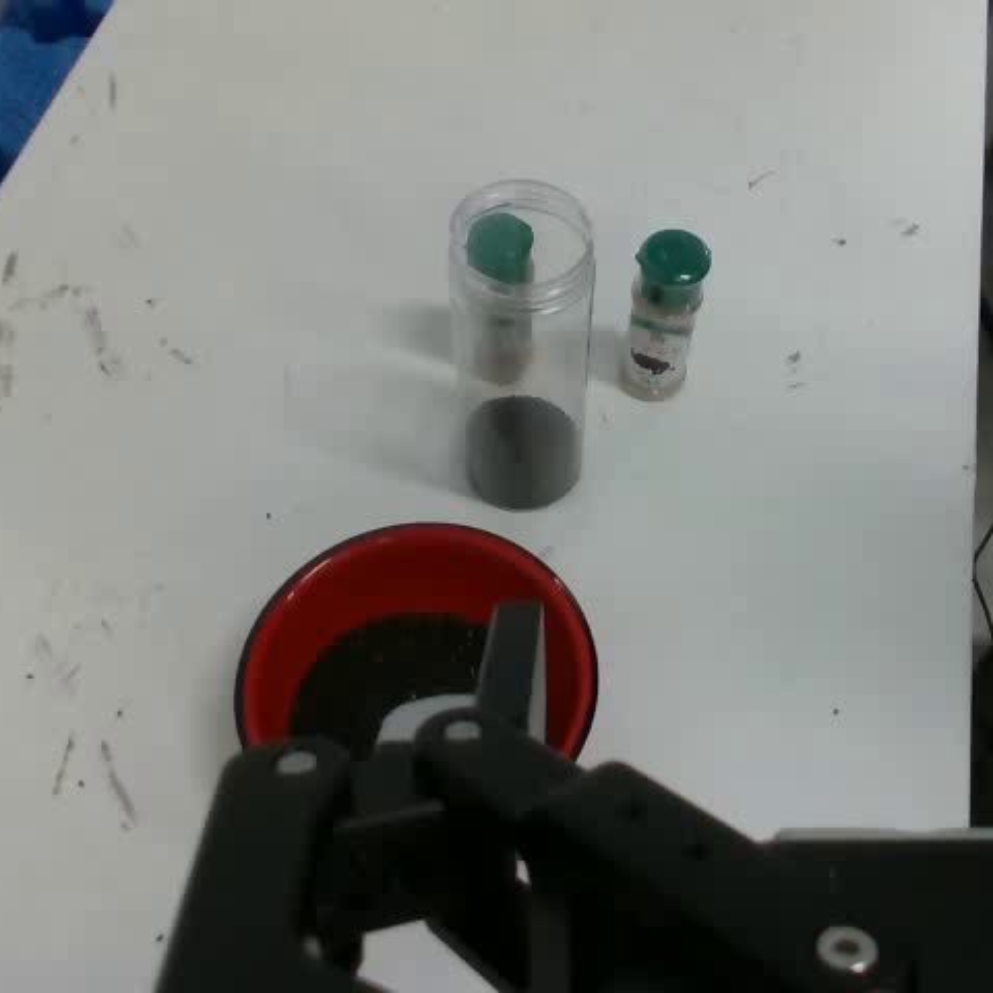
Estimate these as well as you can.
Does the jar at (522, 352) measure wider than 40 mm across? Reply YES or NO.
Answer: YES
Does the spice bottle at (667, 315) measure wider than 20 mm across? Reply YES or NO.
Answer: YES
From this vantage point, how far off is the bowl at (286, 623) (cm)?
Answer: 56.9 cm
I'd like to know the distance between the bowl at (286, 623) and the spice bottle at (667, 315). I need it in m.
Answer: 0.245 m
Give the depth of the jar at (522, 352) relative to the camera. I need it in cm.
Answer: 55.0 cm
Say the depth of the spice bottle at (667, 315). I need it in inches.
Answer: 25.4 in
